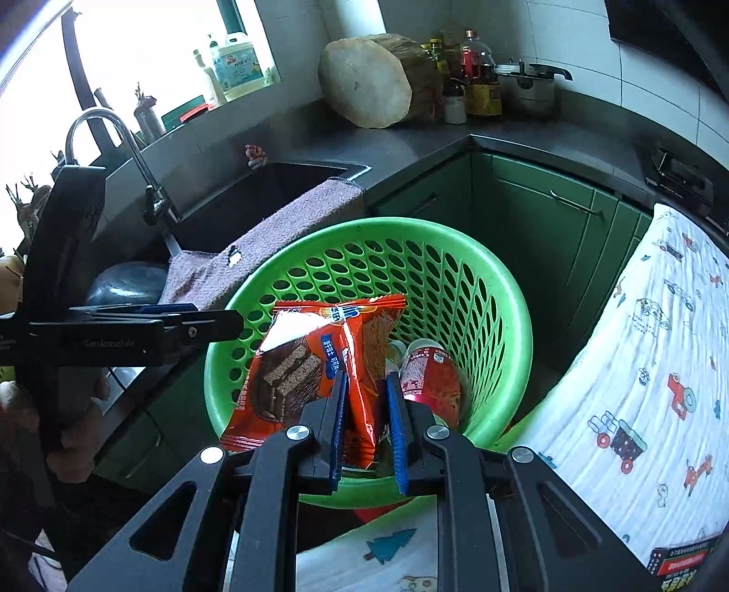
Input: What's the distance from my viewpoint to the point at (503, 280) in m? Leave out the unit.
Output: 0.203
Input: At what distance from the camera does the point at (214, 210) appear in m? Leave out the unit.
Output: 0.621
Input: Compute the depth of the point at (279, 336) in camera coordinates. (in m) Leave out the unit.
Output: 0.138
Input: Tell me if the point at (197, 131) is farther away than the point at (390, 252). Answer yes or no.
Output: Yes
